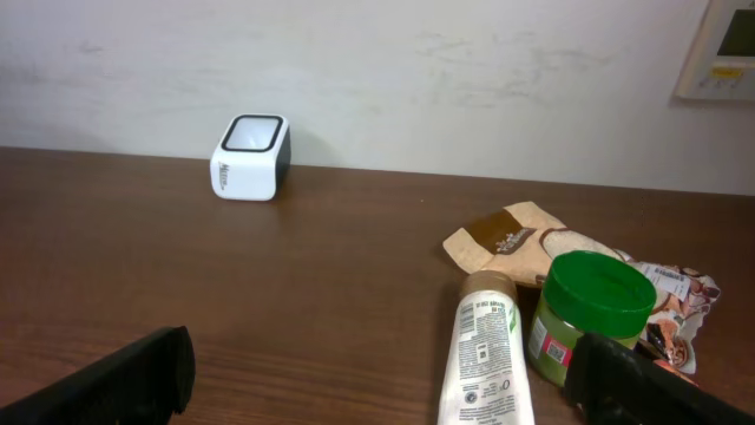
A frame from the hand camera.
Q1. The gripper tips — how far from the green-lidded jar?
A1. That's about 0.218 m.

